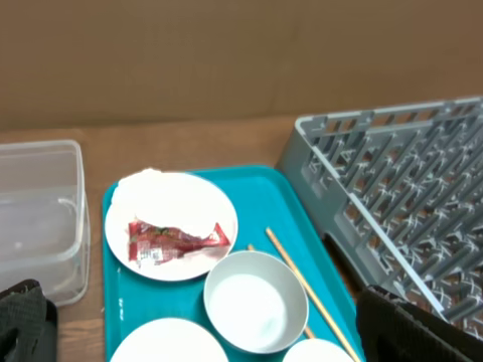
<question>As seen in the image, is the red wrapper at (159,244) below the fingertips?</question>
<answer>nope</answer>
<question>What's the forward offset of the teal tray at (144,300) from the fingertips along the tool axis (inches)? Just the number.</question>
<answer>9.0</answer>
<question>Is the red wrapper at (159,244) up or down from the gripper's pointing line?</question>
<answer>down</answer>
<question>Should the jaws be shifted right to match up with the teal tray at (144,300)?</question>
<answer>nope</answer>
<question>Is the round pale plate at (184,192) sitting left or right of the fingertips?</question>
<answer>left</answer>
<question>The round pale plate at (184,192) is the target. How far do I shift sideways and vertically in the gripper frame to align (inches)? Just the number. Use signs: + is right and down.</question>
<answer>-1.1, 6.4</answer>
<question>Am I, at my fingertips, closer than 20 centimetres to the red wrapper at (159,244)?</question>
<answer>nope</answer>
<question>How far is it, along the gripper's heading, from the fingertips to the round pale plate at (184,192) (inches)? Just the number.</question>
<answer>14.7</answer>
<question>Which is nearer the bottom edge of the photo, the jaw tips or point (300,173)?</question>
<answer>the jaw tips</answer>
